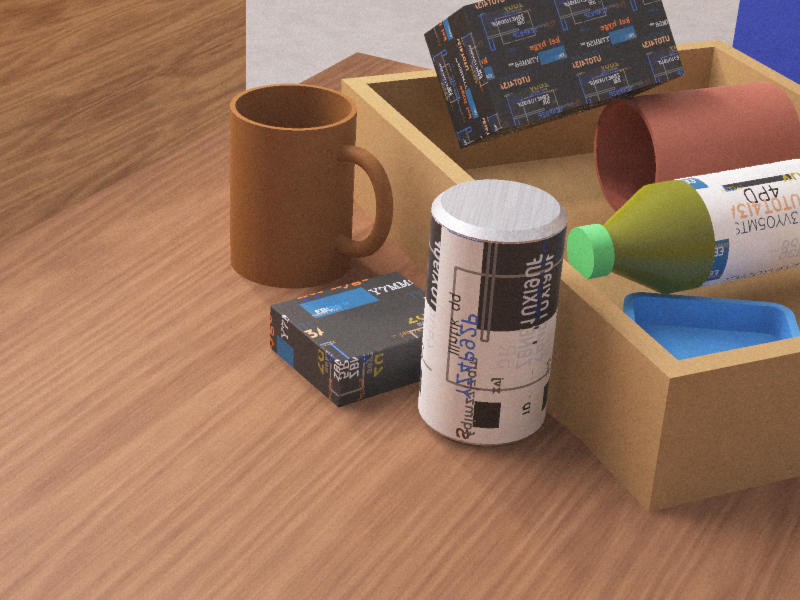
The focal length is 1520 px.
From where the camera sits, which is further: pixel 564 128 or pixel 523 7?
pixel 564 128

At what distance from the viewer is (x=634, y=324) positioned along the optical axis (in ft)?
2.40

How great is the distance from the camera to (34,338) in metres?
0.84

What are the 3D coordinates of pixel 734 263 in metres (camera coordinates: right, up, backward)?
(0.189, 0.021, -0.860)

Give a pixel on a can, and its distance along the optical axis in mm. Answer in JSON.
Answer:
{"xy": [490, 311], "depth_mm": 725}

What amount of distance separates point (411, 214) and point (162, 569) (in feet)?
1.10

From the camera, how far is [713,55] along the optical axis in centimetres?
110.9

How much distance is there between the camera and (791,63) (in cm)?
285.0

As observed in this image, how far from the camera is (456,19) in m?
0.92

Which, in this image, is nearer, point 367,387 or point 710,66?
point 367,387

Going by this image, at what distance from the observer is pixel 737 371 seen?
0.71 meters

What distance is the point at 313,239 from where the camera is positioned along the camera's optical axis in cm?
89.3

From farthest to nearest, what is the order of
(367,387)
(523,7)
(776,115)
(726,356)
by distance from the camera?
(776,115), (523,7), (367,387), (726,356)

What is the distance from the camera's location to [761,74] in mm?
1060

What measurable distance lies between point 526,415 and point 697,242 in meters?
0.16

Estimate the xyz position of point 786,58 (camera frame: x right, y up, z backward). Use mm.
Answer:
(725, 453, -2850)

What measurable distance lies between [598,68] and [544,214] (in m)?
0.24

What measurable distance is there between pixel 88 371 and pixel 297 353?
0.367 ft

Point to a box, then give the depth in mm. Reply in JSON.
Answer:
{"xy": [546, 60], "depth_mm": 925}
